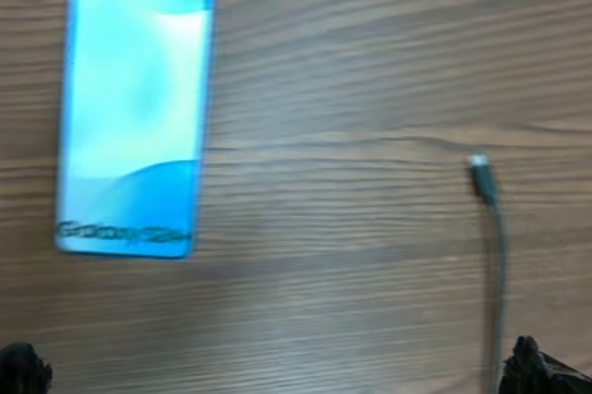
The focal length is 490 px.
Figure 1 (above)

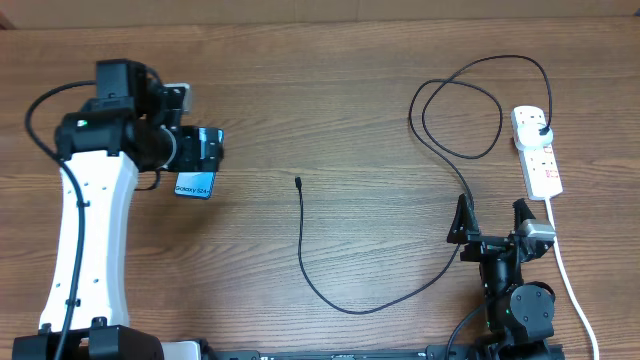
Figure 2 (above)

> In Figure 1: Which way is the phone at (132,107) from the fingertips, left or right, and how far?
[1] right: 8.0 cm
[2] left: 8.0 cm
2
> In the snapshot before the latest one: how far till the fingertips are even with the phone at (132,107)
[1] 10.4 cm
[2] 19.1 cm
2
